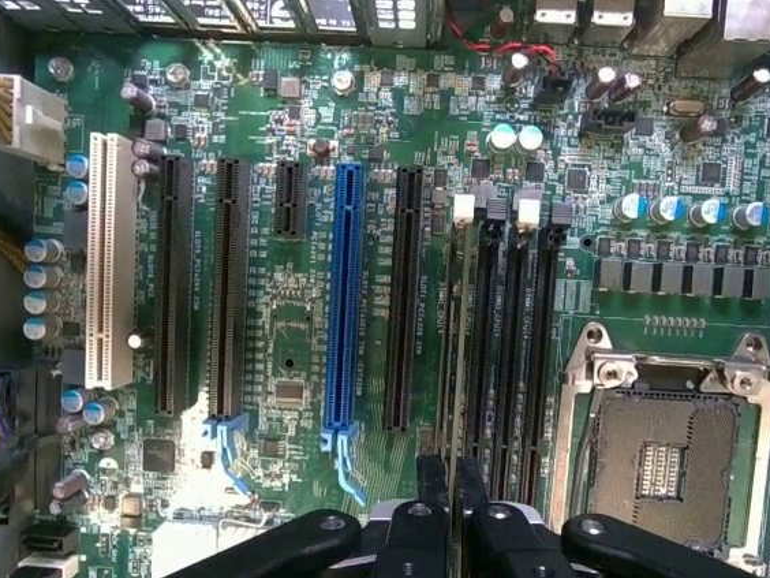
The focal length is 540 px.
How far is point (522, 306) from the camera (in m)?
0.184
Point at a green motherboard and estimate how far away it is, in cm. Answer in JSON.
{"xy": [281, 358], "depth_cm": 19.3}
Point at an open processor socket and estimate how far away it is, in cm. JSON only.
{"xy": [662, 462], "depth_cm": 19.0}
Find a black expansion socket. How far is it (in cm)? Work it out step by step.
Pixel: (404, 302)
Endpoints: (396, 430), (411, 168)
Apparent size = sqrt((411 - 396)**2 + (430 - 168)**2) = 262 px
Physical size ~ 8.9 cm
Distance = focal length * physical size / apparent size = 540 * 8.9 / 262 = 18.3 cm
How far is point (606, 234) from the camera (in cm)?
18.6
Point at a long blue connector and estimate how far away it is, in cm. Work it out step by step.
Pixel: (347, 302)
Endpoints: (338, 431), (351, 162)
Apparent size = sqrt((351 - 338)**2 + (431 - 162)**2) = 269 px
Physical size ~ 9.1 cm
Distance = focal length * physical size / apparent size = 540 * 9.1 / 269 = 18.3 cm
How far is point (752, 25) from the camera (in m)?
0.152
